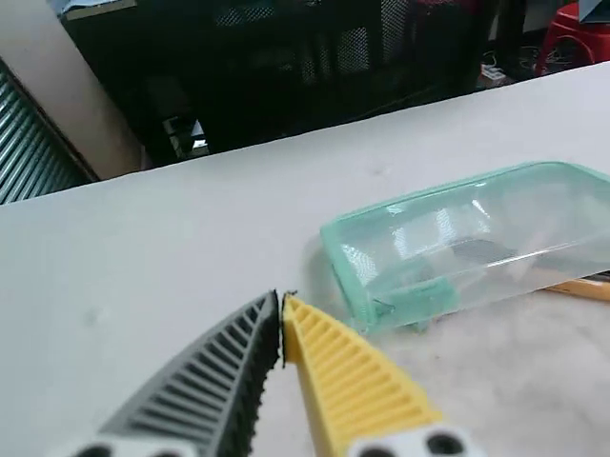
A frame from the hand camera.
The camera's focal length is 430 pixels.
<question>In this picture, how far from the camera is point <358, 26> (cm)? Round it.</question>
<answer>53 cm</answer>
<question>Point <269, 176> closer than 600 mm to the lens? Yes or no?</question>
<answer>yes</answer>
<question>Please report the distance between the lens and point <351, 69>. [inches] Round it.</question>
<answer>23 in</answer>
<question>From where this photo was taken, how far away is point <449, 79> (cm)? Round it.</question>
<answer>65 cm</answer>
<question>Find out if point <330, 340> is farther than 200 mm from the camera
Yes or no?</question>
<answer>no</answer>
